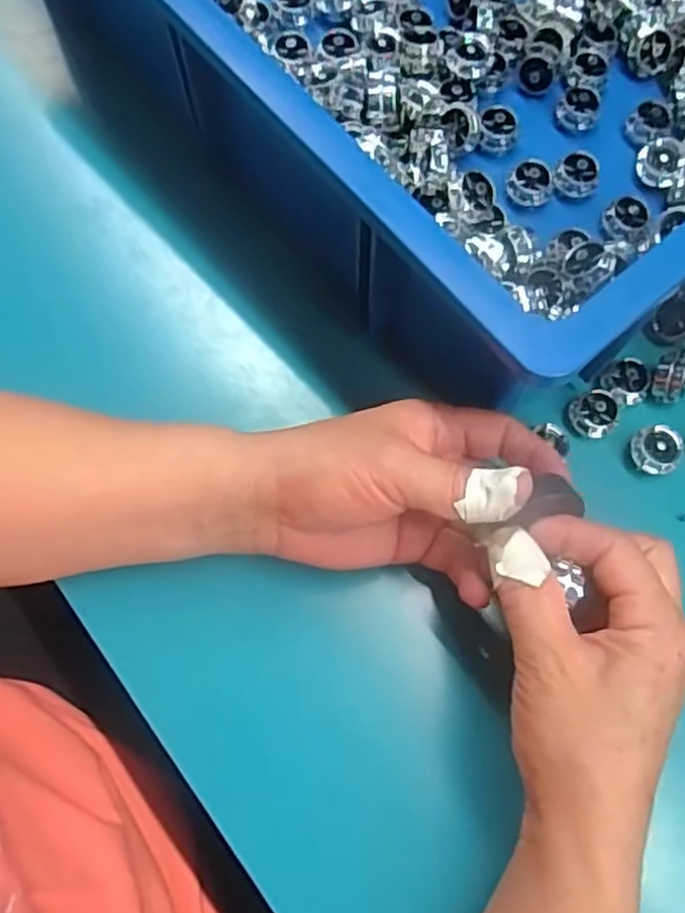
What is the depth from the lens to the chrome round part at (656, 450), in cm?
36.3
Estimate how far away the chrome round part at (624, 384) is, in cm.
36.6
